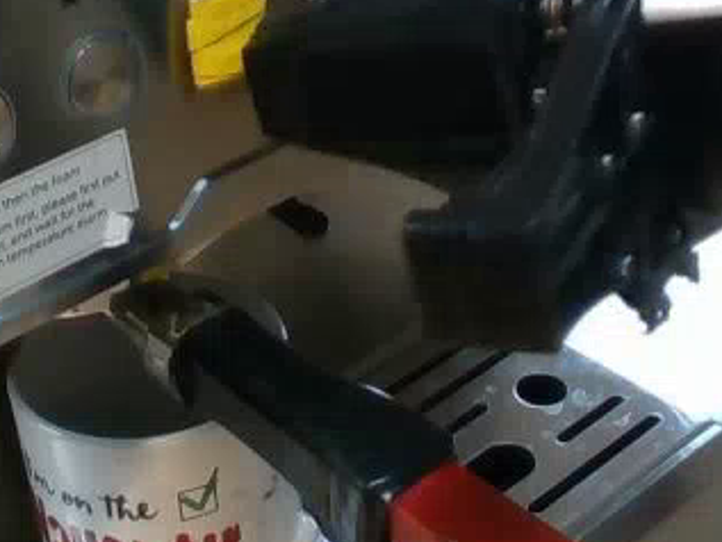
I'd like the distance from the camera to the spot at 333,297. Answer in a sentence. The estimated depth of the spot at 333,297 from the camera is 50.4 cm.
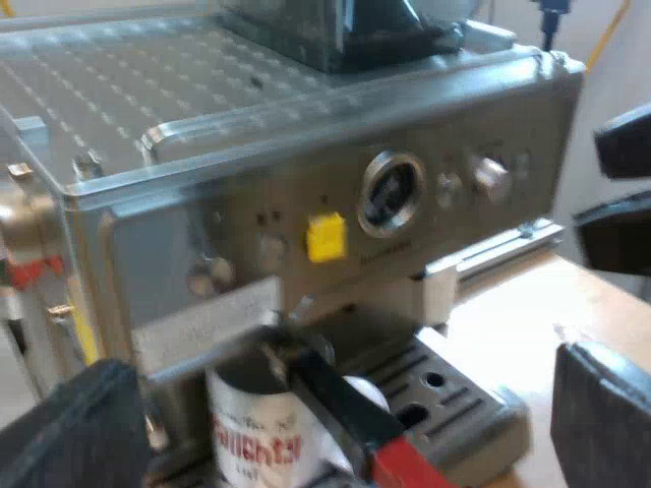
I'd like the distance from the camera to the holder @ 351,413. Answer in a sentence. The estimated depth of the holder @ 351,413 from the camera is 29.9 cm.
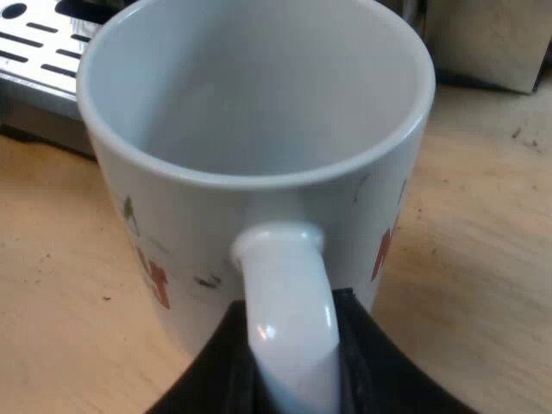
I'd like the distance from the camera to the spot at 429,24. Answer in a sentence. The estimated depth of the spot at 429,24 from the camera is 34.6 cm.
